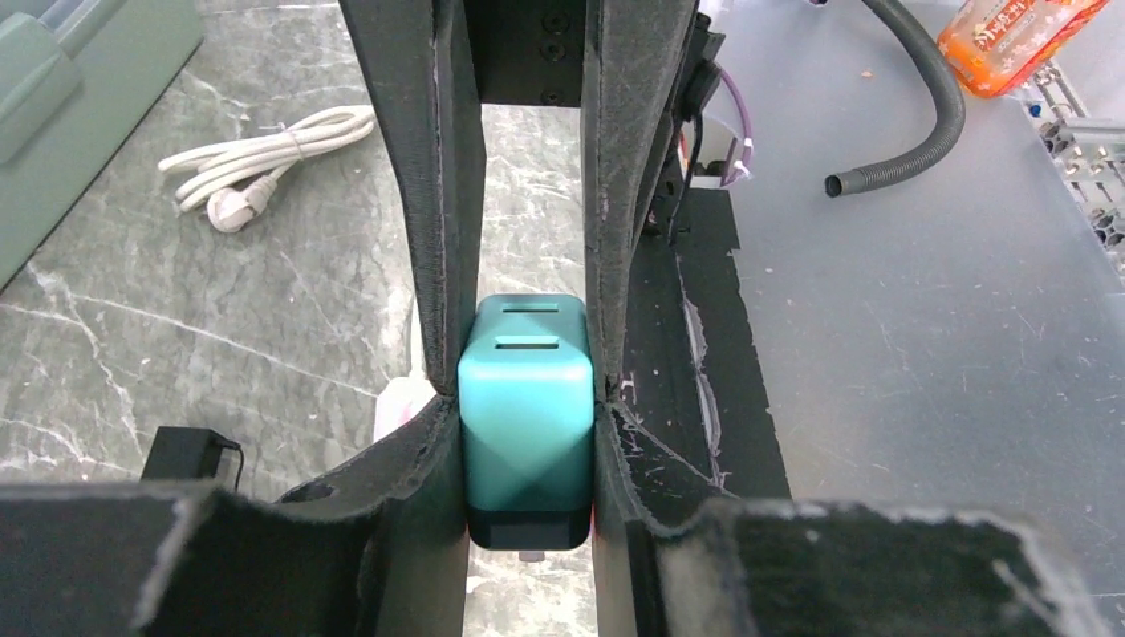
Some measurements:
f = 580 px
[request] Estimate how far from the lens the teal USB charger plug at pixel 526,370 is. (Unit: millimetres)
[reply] ~107 mm.
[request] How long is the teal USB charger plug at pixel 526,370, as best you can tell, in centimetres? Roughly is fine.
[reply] ~6 cm.
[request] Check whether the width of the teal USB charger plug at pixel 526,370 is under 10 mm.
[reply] Nope.
